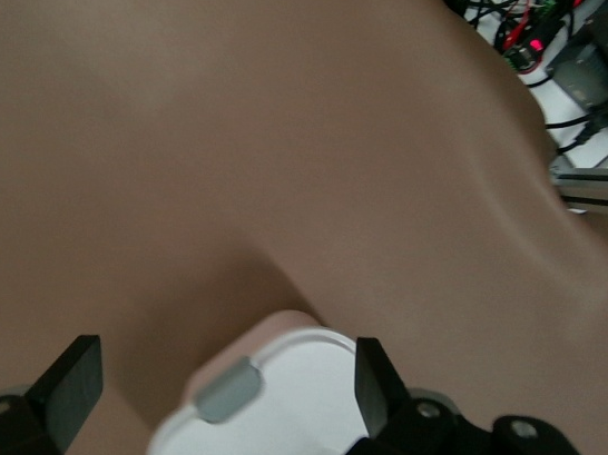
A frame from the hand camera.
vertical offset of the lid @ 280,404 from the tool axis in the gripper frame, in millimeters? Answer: Down by 147 mm
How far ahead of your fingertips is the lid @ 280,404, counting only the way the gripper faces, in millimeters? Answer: Approx. 217 mm
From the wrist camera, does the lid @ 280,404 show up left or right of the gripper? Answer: Right
